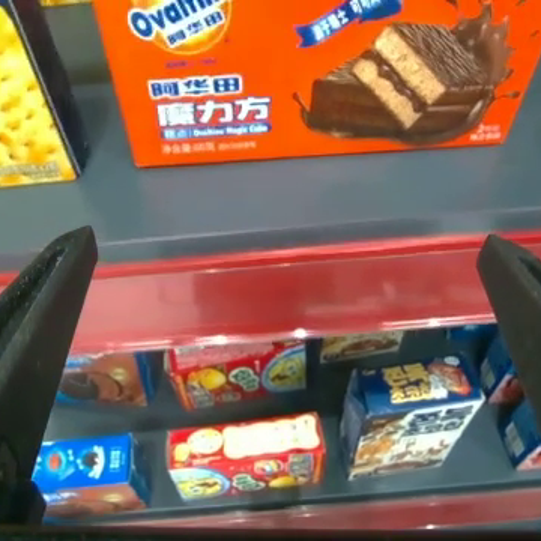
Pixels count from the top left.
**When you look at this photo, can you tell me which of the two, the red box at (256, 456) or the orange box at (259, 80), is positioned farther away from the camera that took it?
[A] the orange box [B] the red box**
B

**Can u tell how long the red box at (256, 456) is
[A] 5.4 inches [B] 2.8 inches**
A

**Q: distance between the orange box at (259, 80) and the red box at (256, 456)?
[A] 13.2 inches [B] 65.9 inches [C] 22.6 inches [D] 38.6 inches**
A

